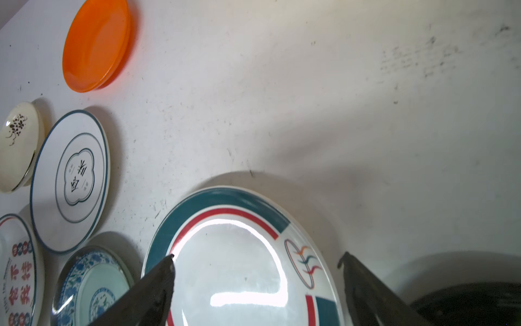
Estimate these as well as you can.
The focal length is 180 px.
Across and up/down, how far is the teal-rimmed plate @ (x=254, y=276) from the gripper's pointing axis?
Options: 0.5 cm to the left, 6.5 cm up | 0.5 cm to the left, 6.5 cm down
0.5 cm to the left, 6.5 cm down
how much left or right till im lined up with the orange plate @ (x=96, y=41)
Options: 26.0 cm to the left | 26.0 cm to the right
26.0 cm to the left
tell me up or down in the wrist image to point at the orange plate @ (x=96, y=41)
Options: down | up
up
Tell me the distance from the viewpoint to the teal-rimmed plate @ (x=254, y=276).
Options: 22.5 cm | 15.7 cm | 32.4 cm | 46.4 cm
15.7 cm
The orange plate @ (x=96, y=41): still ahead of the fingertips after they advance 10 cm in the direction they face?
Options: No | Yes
Yes
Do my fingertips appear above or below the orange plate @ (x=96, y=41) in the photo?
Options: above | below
below
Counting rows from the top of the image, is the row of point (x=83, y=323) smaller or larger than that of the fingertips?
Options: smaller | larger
larger
